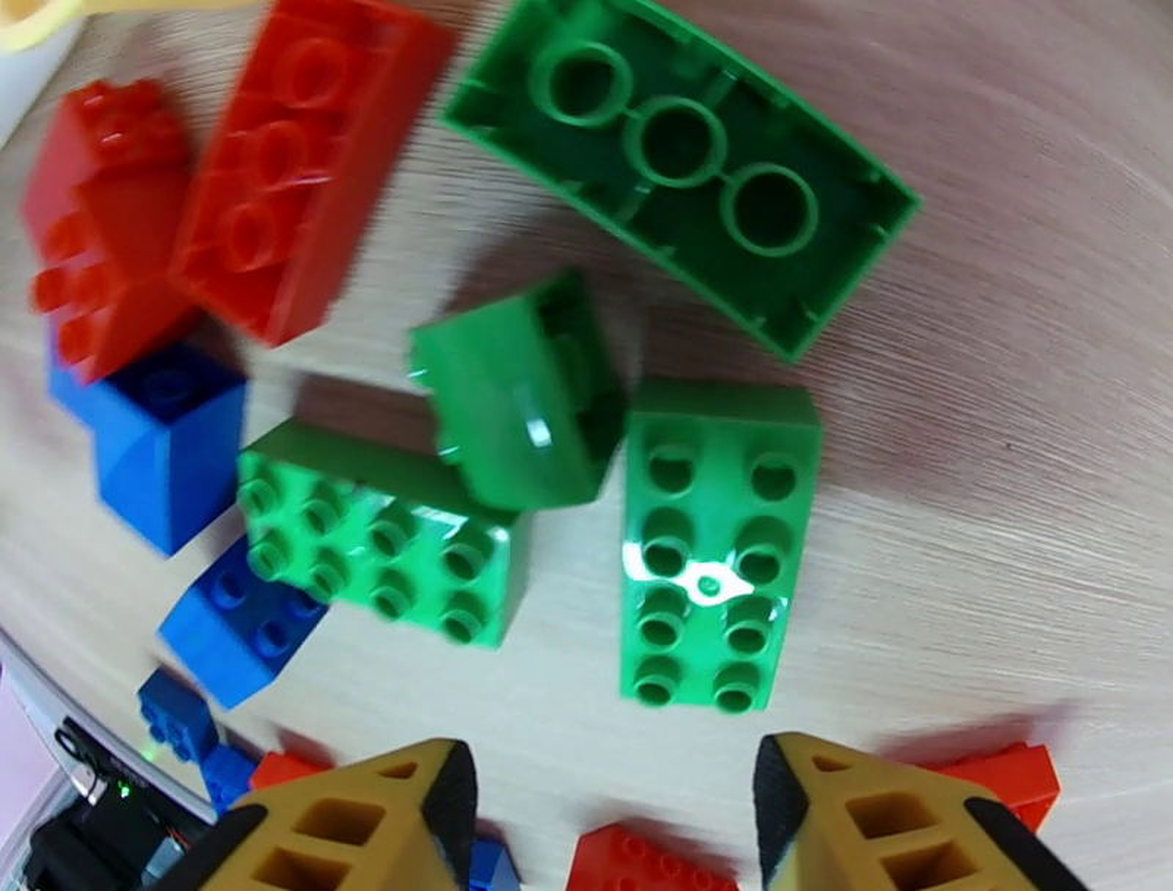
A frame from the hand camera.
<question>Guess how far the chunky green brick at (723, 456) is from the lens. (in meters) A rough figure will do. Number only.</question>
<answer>0.10</answer>
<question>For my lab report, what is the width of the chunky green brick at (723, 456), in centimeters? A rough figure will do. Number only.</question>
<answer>3</answer>
